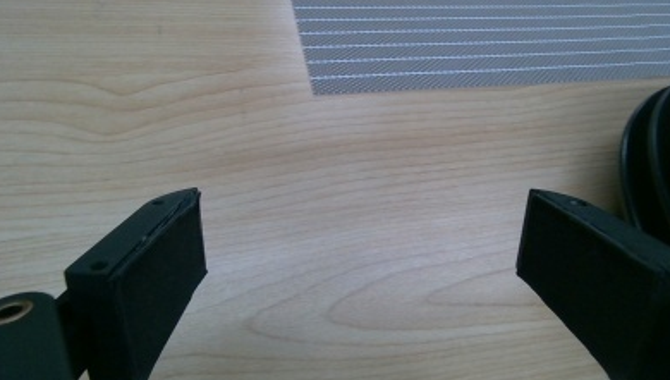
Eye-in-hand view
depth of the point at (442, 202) 17.0 cm.
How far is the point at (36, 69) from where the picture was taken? 18.0 cm.
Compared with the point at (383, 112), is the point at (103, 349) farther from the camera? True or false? false
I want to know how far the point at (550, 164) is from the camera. It's 19.1 cm away.
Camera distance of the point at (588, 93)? Estimated at 22.4 cm.
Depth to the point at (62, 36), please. 19.4 cm or so.
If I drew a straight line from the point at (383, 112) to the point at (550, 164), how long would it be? It's about 8.9 cm.
